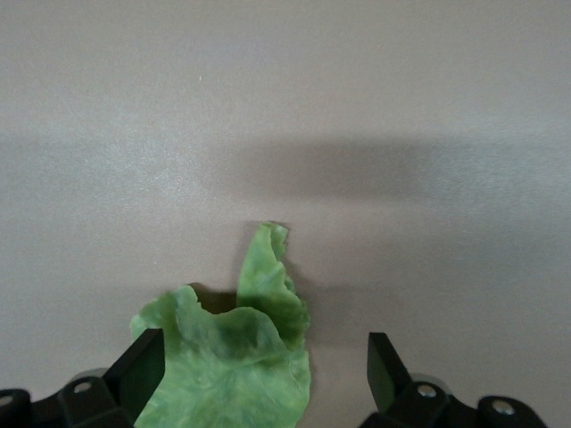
Q1. Please say whether the lettuce near x=236, y=374 lies to the right of the robot's hand.
A1. nope

Q2. Compute the up-down displacement of the lettuce near x=236, y=374 from the gripper's pointing axis in the end effector's frame. Report lengths in cm. Leave out the unit. Use signs: + is up.
A2. -2.8

Q3. Advance the TCP 1.3 cm along its approach direction: would it remain short of the lettuce near x=236, y=374?
A3. yep

